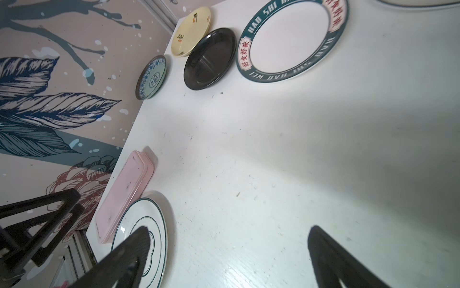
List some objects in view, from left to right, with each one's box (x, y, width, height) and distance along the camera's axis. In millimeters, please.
1. white plate: [111, 198, 56, 90]; 345 mm
2. white plate with green rim: [135, 55, 32, 45]; 523 mm
3. yellow bowl: [171, 6, 40, 50]; 469 mm
4. black bowl: [184, 28, 53, 62]; 372 mm
5. white plate with green rim: [236, 0, 113, 83]; 283 mm

